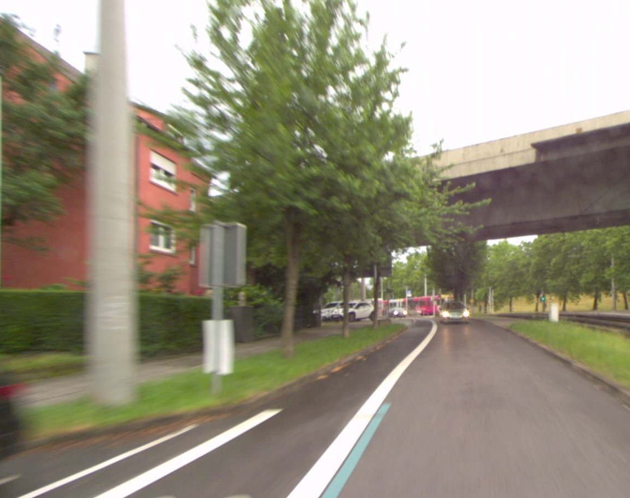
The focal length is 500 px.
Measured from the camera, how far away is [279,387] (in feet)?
30.7

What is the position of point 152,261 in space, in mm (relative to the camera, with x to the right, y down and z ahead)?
(-3444, 355, 13332)

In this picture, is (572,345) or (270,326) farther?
(270,326)

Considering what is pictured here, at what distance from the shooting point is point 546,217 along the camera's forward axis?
90.6 ft

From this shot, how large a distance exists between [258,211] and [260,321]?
983cm

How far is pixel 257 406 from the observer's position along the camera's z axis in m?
8.13

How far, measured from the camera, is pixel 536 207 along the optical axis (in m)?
27.9

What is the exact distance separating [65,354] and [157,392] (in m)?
7.16

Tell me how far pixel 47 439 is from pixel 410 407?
178 inches

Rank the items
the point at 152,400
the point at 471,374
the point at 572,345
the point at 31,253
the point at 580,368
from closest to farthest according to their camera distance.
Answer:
the point at 152,400 → the point at 580,368 → the point at 471,374 → the point at 572,345 → the point at 31,253

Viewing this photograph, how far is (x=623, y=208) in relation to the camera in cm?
2412

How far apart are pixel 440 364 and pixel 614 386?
212 inches

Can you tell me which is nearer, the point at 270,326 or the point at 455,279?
the point at 270,326

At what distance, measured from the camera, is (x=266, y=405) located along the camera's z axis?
8.29 meters

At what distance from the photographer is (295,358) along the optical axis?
12.8m

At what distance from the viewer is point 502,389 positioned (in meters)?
8.46

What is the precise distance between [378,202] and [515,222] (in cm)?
2046

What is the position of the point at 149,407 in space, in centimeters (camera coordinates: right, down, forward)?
(-217, 227, 795)

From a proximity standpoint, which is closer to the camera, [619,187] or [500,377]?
[500,377]

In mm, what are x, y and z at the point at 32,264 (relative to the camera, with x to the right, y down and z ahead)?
(-9885, 738, 22884)

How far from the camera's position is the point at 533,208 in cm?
2809

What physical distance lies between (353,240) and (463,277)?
36.5 m

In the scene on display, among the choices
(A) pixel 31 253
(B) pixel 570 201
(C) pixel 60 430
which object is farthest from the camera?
(B) pixel 570 201
